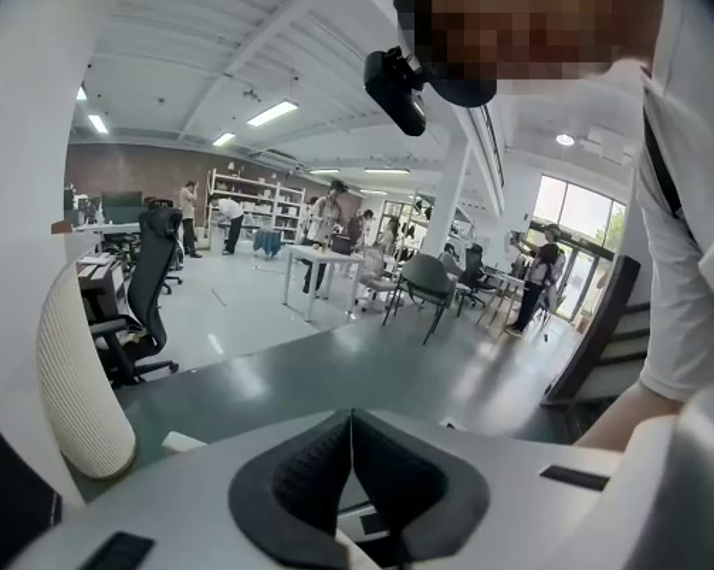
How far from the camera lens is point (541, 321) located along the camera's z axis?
13.125 ft

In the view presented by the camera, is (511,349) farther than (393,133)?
No

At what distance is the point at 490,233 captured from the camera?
6303mm

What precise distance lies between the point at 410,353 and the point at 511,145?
7.62m

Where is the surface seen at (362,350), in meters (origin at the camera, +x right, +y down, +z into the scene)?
(0.044, 0.477, 1.495)

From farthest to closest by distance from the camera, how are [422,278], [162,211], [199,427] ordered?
[422,278], [162,211], [199,427]

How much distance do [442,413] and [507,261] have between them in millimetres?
6715

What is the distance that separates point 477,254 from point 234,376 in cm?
434.7

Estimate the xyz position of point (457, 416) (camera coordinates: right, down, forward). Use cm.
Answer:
(59.9, 74.9, 104.9)

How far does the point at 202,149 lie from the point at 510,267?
29.292ft

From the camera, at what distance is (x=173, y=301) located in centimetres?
191.3

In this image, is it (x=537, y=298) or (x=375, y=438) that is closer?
(x=375, y=438)

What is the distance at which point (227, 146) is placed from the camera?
14.046 ft

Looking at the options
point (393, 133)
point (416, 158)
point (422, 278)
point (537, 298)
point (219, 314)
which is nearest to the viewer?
point (422, 278)

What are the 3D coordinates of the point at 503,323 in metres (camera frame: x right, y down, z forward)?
(2.233, 0.550, 2.892)

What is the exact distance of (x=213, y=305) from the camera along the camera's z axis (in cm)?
206.7

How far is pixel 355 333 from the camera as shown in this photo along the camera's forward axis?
171.0 cm

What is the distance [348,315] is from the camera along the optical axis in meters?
2.65

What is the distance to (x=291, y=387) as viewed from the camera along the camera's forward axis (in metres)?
0.99

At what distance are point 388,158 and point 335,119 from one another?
1.65 metres

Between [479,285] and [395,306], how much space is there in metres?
2.31

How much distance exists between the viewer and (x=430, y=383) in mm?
1297

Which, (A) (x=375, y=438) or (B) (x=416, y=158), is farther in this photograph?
(B) (x=416, y=158)
